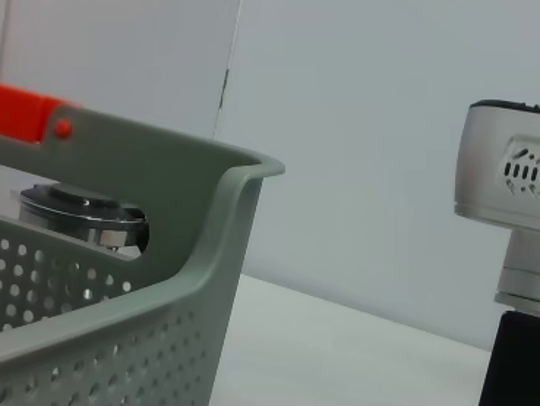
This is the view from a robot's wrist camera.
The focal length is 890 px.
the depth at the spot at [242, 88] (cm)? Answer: 92.0 centimeters
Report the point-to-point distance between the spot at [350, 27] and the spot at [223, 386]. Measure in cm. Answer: 40.0 centimeters
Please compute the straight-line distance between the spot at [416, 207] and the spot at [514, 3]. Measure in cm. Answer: 20.6 centimeters
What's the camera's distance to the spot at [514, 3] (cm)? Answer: 81.0 centimeters
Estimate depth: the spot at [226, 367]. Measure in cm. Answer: 66.7 centimeters
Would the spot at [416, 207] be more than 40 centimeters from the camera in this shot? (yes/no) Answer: yes
